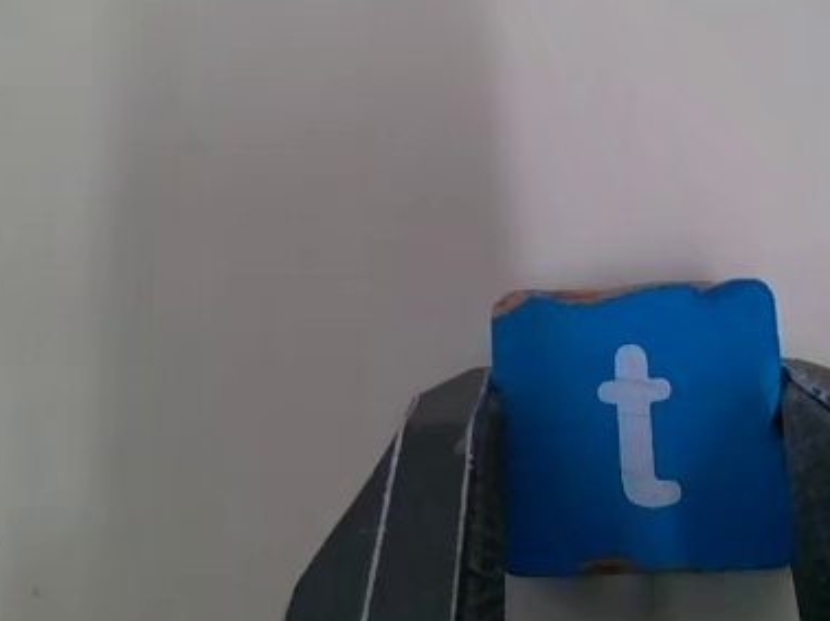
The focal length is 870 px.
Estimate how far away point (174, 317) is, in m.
0.114
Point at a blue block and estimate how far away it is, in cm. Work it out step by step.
Position in the image: (637, 396)
Edge pixels: (631, 291), (649, 569)
Span in pixels = √((649 - 631)² + (569 - 291)²) = 279 px
Real span ≈ 3.1 cm
Distance from the camera = focal length × real span / span in pixels = 870 × 3.1 / 279 = 9.7 cm
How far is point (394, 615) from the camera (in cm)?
6.3
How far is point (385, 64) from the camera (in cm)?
12.4
